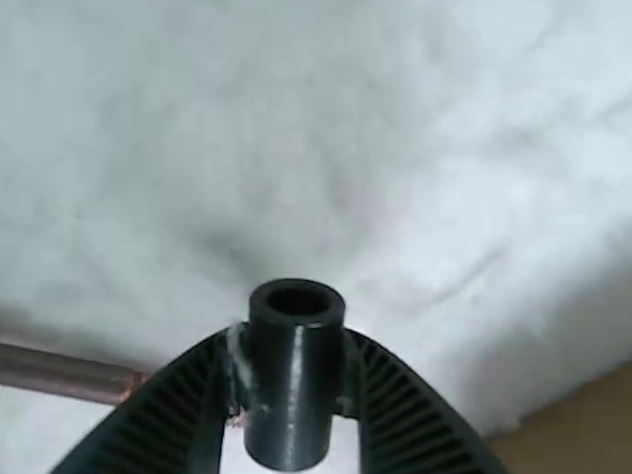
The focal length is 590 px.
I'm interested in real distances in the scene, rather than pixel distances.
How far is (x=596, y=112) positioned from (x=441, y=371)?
2.94 inches

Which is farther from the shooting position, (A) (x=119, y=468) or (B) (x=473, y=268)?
(B) (x=473, y=268)

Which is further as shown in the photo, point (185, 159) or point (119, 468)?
point (185, 159)

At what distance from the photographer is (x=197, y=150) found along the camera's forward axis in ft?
0.447

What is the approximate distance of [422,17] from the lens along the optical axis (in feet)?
0.424

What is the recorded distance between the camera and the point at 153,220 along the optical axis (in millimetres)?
141

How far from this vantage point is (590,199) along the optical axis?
0.475ft

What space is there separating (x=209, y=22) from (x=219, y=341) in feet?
0.224

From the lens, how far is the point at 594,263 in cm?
14.9

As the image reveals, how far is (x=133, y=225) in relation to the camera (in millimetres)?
141

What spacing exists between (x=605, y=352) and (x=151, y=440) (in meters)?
0.123

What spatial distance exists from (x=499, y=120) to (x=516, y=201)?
0.020 meters

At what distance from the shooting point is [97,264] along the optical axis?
5.65 inches

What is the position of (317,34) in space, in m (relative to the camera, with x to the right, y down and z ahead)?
(0.000, -0.044, 0.130)

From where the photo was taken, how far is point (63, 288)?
0.145m

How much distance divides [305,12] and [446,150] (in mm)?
45

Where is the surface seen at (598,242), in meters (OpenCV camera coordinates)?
(0.070, 0.002, 0.148)

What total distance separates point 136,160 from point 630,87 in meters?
0.114

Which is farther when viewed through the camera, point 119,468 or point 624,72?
point 624,72

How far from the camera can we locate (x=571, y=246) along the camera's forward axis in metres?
0.148

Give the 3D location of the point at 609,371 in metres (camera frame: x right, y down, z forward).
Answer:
(0.080, 0.037, 0.162)
